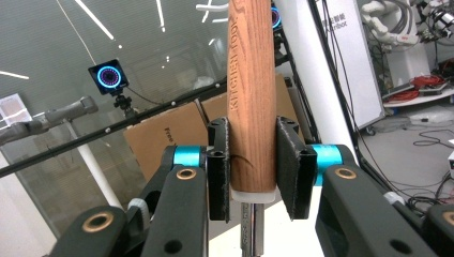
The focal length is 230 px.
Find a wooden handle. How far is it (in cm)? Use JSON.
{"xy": [251, 88], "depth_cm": 9.6}
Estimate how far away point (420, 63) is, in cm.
251.3
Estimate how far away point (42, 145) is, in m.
2.527
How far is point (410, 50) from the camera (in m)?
2.467
